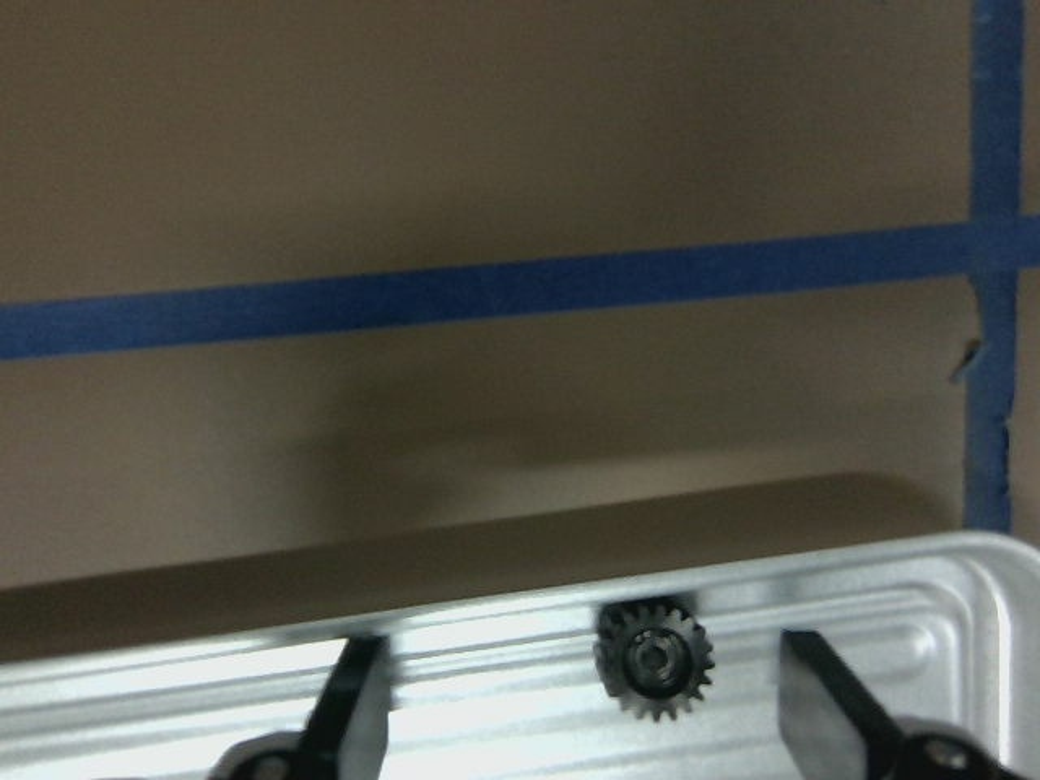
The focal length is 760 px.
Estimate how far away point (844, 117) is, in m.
0.140
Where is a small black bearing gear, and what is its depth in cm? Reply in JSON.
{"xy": [652, 649], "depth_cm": 14.3}
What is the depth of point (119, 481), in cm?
14.4
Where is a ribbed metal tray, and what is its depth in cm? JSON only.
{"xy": [933, 616], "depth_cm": 15.5}
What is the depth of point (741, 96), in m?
0.138
